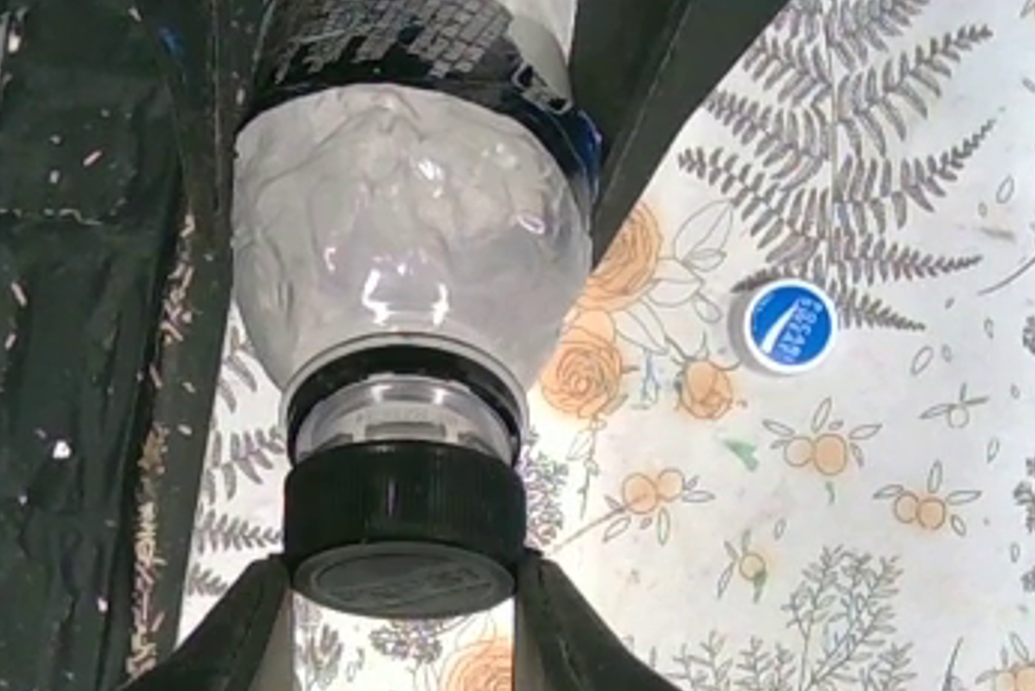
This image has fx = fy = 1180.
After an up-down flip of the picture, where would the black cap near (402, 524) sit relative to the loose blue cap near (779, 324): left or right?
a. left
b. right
a. left
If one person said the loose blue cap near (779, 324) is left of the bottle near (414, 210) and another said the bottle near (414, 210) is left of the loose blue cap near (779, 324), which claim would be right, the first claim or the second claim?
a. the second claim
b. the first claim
a. the second claim
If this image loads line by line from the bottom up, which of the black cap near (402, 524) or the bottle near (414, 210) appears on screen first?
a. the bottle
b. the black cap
b. the black cap
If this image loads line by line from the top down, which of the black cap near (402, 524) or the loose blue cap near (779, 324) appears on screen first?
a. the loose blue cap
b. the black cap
a. the loose blue cap
